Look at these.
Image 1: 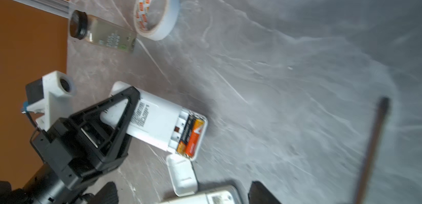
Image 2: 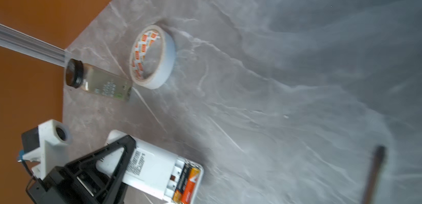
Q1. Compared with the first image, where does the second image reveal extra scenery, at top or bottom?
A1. top

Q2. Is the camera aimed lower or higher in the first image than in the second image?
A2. lower

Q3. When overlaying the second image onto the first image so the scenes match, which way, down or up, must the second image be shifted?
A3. up

